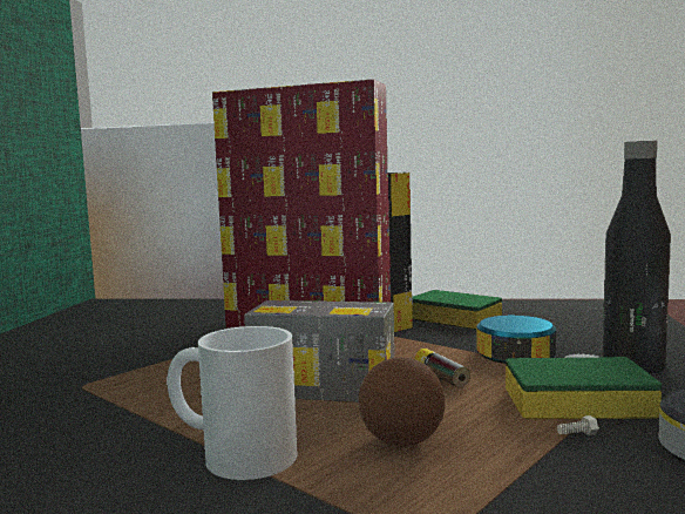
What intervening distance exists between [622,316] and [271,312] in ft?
1.152

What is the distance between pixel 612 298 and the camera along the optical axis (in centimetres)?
62.9

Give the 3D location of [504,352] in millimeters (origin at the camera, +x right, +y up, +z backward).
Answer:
(172, -101, -655)

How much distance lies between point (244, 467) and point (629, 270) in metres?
0.418

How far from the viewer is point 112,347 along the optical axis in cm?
77.2

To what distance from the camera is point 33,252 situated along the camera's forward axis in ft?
3.051

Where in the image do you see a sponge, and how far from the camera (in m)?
[454, 308], 0.818 m

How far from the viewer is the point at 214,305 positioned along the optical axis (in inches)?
39.23

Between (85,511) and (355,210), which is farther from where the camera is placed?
(355,210)

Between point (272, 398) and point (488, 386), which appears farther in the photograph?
point (488, 386)

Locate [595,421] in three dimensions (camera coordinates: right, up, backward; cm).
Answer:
(19.7, -12.8, -48.2)

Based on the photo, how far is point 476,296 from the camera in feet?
2.830

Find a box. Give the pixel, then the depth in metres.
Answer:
[303,194], 0.715 metres

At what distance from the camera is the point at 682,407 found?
0.447 metres

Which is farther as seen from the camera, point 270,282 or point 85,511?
point 270,282

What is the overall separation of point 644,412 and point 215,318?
59.3cm

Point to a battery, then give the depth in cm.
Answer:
(445, 367), 60.2 cm

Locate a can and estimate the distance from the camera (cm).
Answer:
[515, 338], 64.8 cm

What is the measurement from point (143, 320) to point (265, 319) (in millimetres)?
404

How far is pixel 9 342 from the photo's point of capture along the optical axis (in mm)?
814

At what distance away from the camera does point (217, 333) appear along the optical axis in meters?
0.470
